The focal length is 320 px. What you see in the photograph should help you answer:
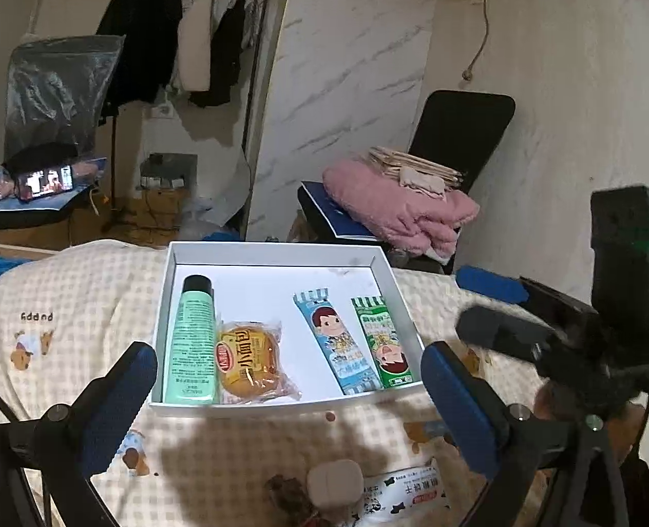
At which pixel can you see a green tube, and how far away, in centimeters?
[192, 340], 27.5 centimeters

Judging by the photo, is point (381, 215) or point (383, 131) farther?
point (383, 131)

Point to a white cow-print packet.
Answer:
[404, 497]

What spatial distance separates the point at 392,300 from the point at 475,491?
24.1cm

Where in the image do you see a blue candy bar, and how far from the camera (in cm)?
[333,346], 31.7 cm

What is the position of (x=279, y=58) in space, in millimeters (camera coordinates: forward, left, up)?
(1032, 156, 796)

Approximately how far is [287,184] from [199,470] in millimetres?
1221

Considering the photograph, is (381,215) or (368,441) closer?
(368,441)

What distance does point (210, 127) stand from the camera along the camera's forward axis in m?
1.529

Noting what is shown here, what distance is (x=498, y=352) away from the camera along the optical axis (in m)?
0.116

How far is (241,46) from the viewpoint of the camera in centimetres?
110.7

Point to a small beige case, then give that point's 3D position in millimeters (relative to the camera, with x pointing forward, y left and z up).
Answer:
[333,484], at (221, -14, -188)

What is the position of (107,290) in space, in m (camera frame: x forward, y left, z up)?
(0.285, 0.235, -0.031)

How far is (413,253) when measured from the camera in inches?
30.49

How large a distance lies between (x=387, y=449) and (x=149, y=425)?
21.7cm

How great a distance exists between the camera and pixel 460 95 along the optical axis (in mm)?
937

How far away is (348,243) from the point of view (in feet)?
2.515

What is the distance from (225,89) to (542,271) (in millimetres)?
1352

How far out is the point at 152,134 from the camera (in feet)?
4.816

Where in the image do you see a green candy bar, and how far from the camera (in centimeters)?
[384,340], 33.5 centimeters

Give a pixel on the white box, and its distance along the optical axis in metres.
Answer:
(276, 253), 0.376 metres

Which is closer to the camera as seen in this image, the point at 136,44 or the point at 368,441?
the point at 368,441

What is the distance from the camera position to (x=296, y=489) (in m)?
0.216
